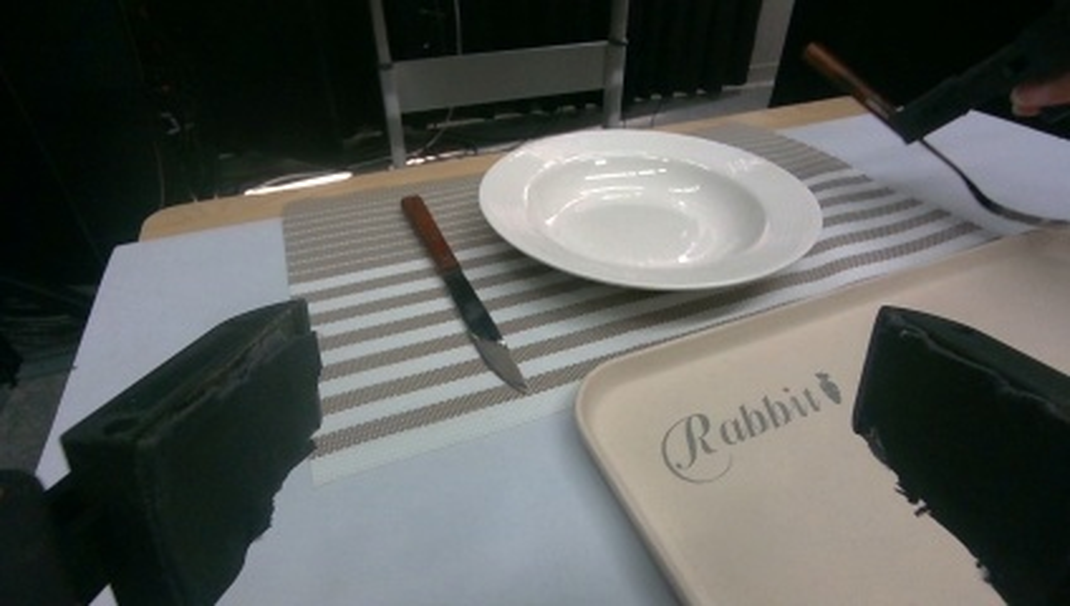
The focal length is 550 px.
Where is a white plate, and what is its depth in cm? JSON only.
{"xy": [659, 210], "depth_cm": 39.0}
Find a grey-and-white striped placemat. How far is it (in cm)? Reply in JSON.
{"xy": [415, 397], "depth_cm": 26.0}
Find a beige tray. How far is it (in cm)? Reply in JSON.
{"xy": [778, 523], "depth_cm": 20.6}
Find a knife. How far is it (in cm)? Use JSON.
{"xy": [485, 334], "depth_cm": 29.3}
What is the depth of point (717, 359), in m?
0.276
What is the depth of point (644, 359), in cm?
26.4
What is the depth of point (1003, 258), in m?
0.348
